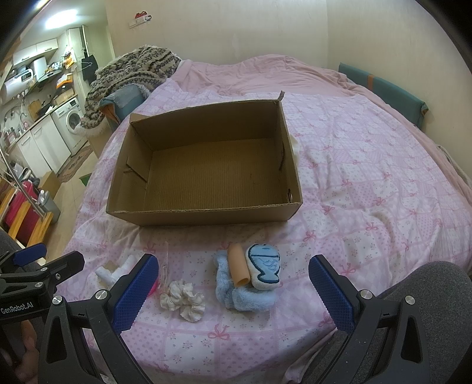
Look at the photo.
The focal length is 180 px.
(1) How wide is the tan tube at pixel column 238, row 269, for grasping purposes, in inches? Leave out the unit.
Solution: 0.8
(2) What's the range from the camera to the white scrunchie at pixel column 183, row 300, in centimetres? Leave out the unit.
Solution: 19.7
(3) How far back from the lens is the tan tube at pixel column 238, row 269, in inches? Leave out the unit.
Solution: 7.6
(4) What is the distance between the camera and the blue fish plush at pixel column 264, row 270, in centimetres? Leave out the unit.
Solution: 18.2
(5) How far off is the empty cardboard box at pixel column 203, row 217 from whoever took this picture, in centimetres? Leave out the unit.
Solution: 25.0
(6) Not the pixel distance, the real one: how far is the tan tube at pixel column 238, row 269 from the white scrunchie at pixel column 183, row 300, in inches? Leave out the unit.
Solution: 3.2
